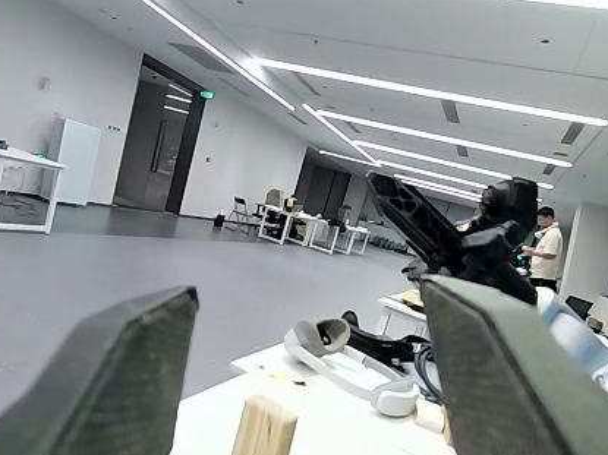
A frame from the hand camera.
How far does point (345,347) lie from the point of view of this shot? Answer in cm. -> 102.4 cm
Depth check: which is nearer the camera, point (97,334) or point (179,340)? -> point (97,334)
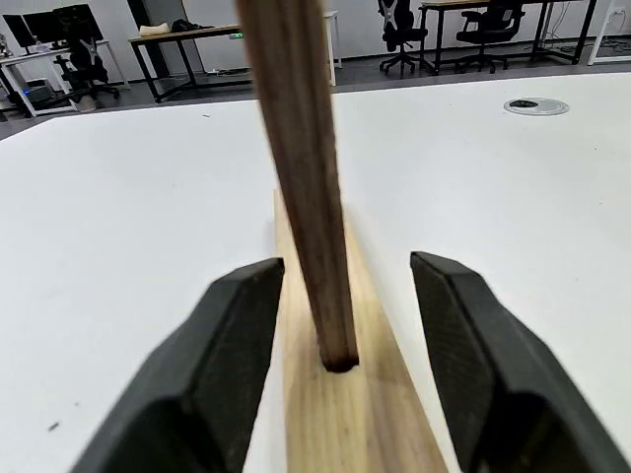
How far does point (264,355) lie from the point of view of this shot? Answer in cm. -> 8.9 cm
